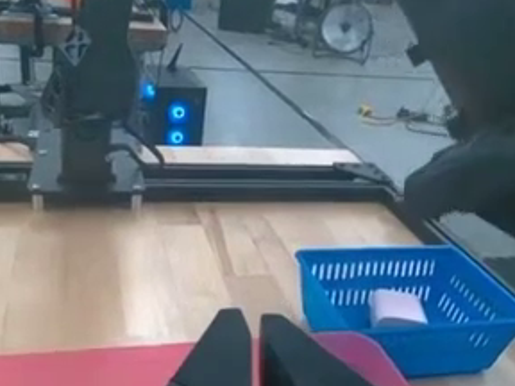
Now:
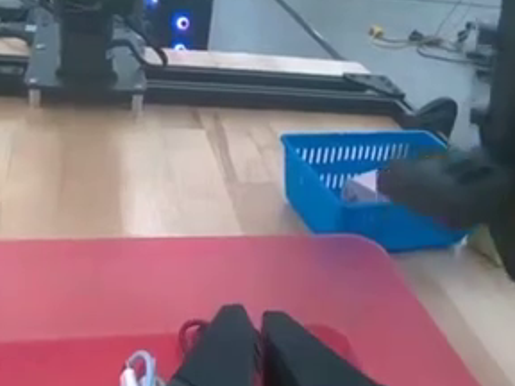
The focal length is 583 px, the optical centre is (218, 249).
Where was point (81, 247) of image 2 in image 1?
[85, 358]
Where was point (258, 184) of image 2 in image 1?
[255, 278]
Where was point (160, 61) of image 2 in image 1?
[157, 160]
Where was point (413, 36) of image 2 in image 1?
[401, 113]
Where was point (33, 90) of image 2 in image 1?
[36, 195]
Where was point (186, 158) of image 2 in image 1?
[185, 254]
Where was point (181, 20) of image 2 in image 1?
[177, 110]
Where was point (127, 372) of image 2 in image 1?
out of view
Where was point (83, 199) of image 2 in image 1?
[85, 301]
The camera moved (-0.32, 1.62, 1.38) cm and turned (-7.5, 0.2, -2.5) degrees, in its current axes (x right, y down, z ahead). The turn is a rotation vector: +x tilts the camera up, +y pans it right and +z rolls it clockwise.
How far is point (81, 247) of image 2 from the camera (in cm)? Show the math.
Same point in image 1: (85, 358)
Lens distortion: small
With the camera's turn undone = (85, 358) rotated by (7.5, -0.2, 2.5) degrees = (82, 275)
Parallax in y = 275 − 247 = 28 px
Pixels from centre = 275 − 249 = 26 px
Depth = (focal length × move down − pixels from centre × move ahead) / parallax = (583 × 1.62 − 26 × 1.38) / 28 = (944.46 − 35.88) / 28 = 908.58 / 28 = 32.4 cm
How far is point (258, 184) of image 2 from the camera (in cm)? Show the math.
Same point in image 1: (255, 278)
Lens distortion: small
With the camera's turn undone = (255, 278) rotated by (7.5, -0.2, 2.5) degrees = (253, 203)
Parallax in y = 203 − 184 = 19 px
Pixels from centre = 203 − 249 = -46 px
Depth = (focal length × move down − pixels from centre × move ahead) / parallax = (583 × 1.62 − (-46) × 1.38) / 19 = (944.46 − (-63.48)) / 19 = 1007.94 / 19 = 53.0 cm
